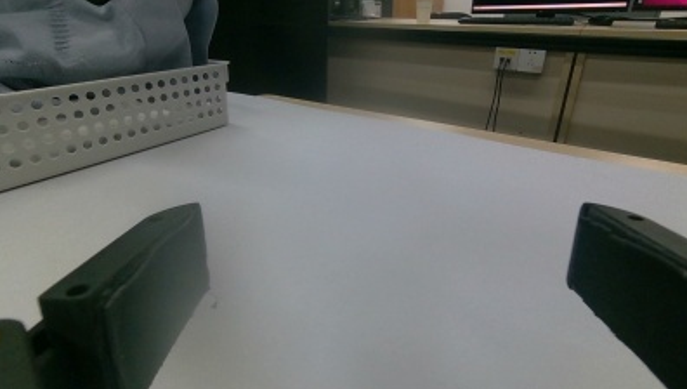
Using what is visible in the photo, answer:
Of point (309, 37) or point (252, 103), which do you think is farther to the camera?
point (309, 37)

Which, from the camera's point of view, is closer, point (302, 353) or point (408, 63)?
point (302, 353)

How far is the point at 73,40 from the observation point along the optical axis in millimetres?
394

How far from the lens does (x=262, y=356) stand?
7.26 inches

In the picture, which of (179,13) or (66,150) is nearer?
(66,150)

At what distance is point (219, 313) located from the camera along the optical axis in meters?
0.210

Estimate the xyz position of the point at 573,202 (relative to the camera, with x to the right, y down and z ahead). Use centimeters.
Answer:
(19.4, 0.7, 31.2)

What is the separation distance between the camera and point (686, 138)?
115.1 centimetres

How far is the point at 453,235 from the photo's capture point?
273 millimetres

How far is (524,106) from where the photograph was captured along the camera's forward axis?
4.528 ft

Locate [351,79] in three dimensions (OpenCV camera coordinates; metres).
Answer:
(0.038, -0.543, 1.768)

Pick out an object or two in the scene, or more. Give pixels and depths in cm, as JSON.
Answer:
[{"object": "garment", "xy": [91, 26], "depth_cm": 40.4}, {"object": "perforated wall", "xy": [108, 120], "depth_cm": 39.6}]

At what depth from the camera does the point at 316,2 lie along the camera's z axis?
4.253ft

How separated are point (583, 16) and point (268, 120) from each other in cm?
152.8

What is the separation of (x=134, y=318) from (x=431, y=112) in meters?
1.635

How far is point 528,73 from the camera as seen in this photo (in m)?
1.331

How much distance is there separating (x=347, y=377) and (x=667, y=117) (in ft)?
4.799

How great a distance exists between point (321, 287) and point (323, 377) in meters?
0.061
